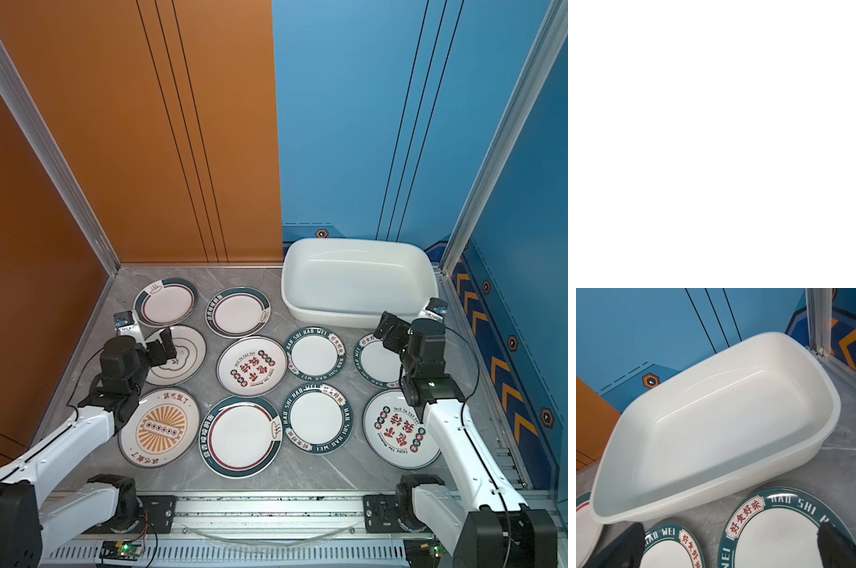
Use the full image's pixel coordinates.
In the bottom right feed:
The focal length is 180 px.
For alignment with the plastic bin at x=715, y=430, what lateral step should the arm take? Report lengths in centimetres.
left 3.1 centimetres

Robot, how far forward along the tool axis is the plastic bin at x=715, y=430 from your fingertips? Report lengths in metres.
0.316 metres

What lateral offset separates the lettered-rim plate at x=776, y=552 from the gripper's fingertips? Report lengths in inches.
right 2.6 inches

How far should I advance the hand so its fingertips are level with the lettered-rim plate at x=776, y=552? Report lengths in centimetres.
8.5 centimetres

